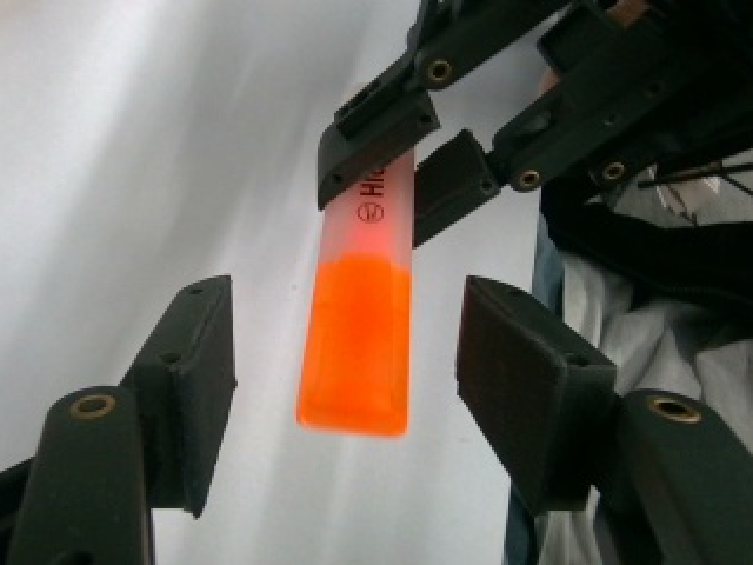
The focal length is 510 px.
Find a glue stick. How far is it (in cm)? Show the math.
Location: (356, 354)
Endpoints: (316, 287), (410, 294)
Span in pixels = √((410 − 316)² + (294 − 287)²) = 94 px
Physical span ≈ 2.3 cm
Distance from the camera = focal length × physical span ÷ span in pixels = 510 × 2.3 ÷ 94 = 12.5 cm
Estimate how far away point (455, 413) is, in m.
0.24
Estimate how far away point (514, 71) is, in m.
0.31
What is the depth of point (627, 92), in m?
0.12
